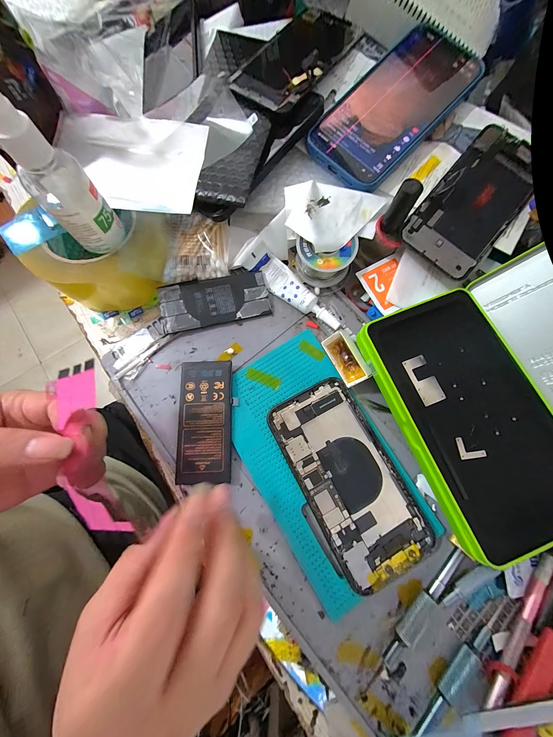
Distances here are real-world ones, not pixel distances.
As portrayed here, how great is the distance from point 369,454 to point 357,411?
1.44 inches

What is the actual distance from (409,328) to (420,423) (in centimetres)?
7.8

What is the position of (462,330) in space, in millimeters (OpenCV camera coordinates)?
(158, -32, 202)

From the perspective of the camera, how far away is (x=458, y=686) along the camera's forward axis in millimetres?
162

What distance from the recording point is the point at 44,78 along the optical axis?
195 mm

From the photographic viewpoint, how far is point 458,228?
21.5 cm

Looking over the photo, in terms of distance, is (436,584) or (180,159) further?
(180,159)

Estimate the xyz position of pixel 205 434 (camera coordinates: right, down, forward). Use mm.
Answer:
(-59, 55, 197)

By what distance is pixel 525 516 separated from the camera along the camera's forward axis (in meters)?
0.166

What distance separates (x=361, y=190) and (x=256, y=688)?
97.0cm

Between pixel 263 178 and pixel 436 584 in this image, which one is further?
pixel 263 178

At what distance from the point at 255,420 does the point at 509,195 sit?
305mm

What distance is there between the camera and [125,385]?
0.215m

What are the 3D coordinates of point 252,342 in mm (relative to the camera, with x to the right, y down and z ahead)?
(-23, -25, 228)

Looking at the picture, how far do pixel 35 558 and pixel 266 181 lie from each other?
410 millimetres

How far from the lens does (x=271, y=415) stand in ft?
0.663

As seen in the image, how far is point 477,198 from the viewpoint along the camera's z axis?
21.8cm

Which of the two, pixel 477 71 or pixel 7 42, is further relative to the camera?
pixel 477 71

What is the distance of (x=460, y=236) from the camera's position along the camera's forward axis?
0.703ft

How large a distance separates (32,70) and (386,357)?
0.365m

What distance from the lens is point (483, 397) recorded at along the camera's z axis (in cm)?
19.0
